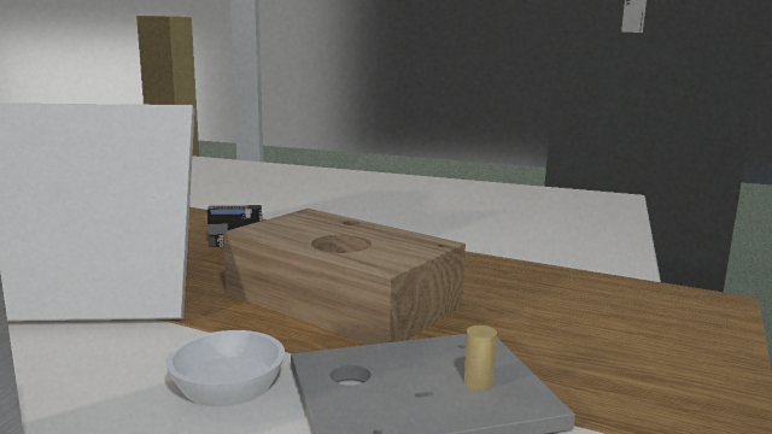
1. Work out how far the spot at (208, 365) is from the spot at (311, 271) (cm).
10.2 centimetres
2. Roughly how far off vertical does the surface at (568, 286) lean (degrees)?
90 deg
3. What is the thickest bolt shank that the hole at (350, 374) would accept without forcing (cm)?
2.5 centimetres
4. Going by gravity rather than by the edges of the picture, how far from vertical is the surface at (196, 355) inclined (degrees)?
25 deg
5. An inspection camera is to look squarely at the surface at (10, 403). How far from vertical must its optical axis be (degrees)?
90 deg
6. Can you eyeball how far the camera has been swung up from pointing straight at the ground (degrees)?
75 deg
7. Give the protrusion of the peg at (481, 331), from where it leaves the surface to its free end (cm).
3.4 centimetres
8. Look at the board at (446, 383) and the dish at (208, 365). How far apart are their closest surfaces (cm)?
0.7 centimetres
